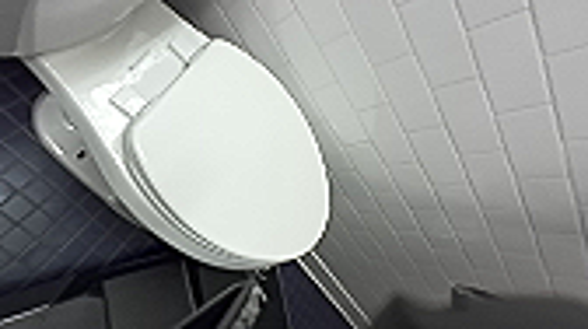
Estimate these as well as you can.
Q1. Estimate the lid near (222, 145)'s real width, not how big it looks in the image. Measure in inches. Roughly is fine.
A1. 16

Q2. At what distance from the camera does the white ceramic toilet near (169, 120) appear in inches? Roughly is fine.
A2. 19

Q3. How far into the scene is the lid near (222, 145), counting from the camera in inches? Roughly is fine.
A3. 21

